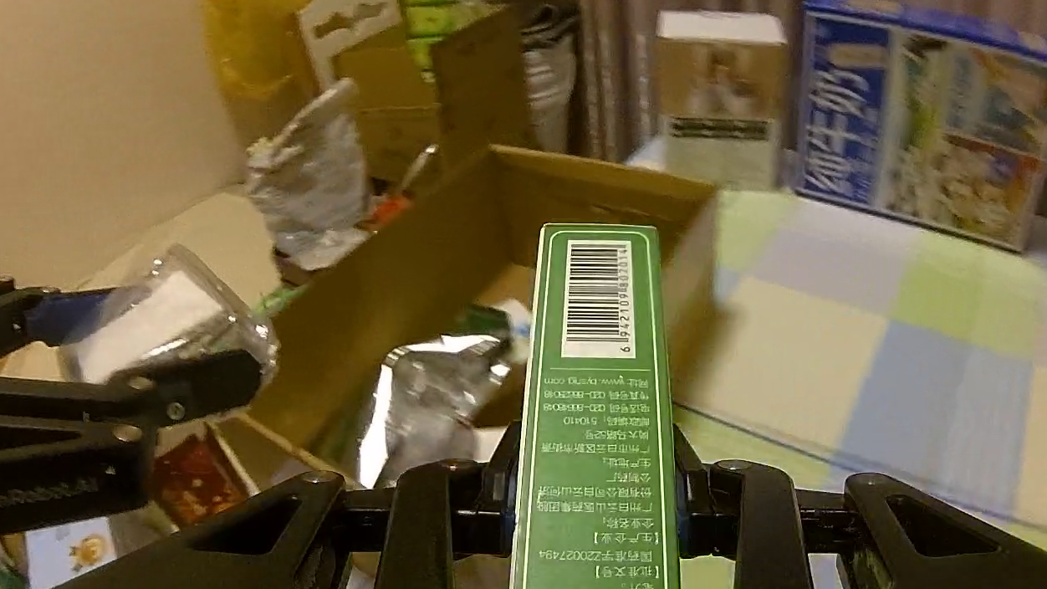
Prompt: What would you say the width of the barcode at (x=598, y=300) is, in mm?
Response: 14 mm

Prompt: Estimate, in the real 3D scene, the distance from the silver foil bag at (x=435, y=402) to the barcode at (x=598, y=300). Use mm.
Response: 306 mm

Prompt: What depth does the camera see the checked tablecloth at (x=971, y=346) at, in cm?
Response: 48.0 cm

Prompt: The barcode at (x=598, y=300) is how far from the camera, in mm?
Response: 131 mm

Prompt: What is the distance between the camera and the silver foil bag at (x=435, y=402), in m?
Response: 0.408 m

